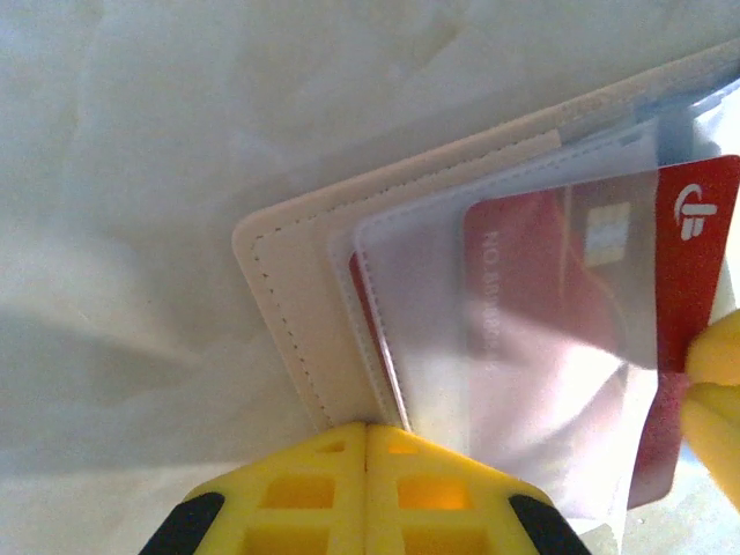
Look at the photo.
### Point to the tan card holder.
(289, 301)

